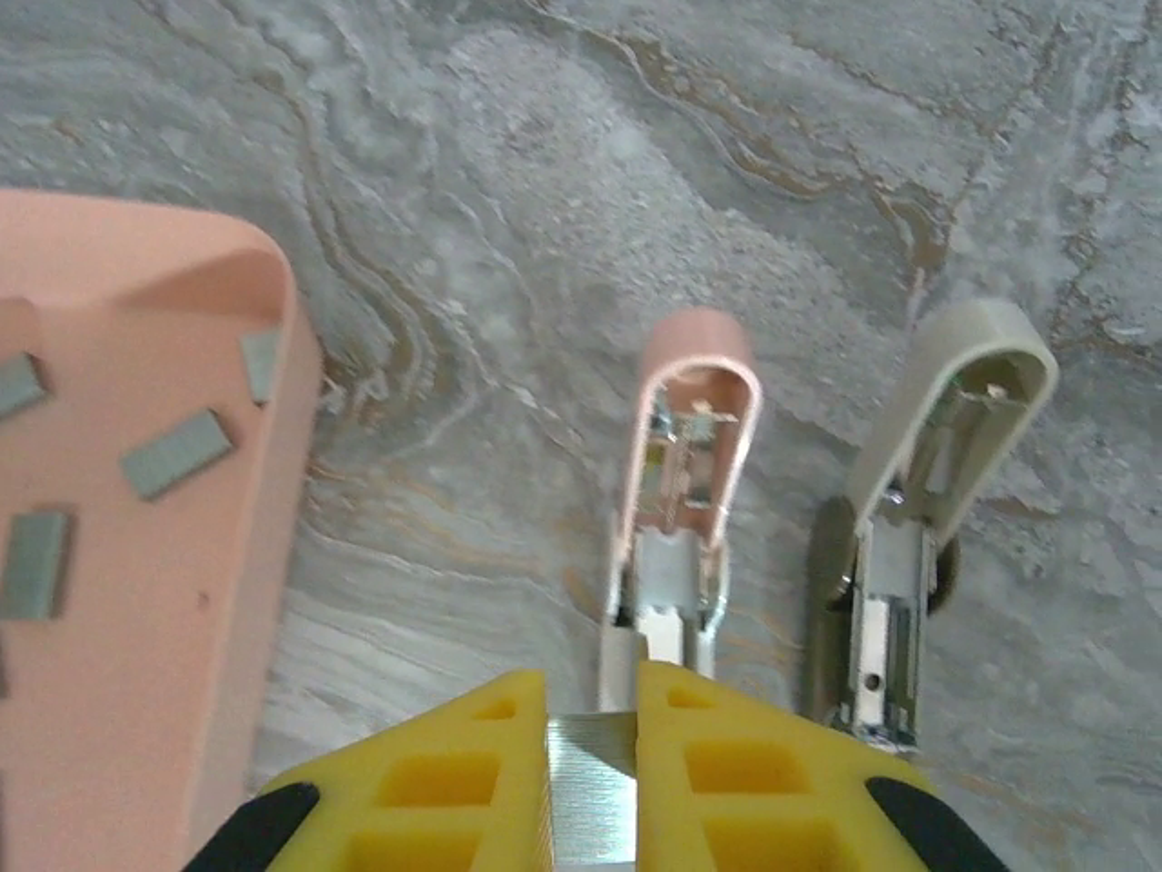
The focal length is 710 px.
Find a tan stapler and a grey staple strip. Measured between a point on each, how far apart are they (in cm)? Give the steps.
Tan stapler: pixel (977, 376), depth ≈ 13.5 cm
Grey staple strip: pixel (195, 444), depth ≈ 18.2 cm
Offset across the image ≈ 17.6 cm
Depth offset = 18.2 - 13.5 = 4.7 cm
Total distance = √(offset across the image² + depth offset²) = √(17.6² + 4.7²) = 18.2 cm
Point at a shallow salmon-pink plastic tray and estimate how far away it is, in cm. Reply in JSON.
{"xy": [131, 691], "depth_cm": 17.0}
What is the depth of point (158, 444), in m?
0.182
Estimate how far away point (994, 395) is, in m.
0.134
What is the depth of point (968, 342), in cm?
13.1
